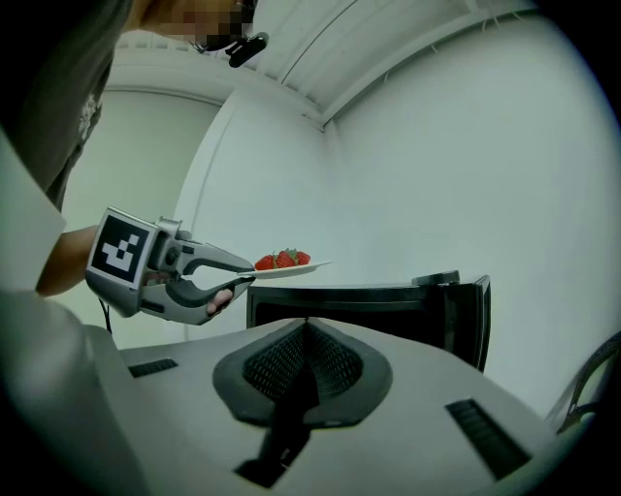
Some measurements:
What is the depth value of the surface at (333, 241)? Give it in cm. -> About 108.2 cm.
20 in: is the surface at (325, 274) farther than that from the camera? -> Yes.
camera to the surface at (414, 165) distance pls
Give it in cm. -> About 74.5 cm.
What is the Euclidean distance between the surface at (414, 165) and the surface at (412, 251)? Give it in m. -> About 0.550 m.
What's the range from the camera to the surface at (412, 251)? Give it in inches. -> About 29.5 in.
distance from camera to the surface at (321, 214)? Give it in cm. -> About 107.1 cm.
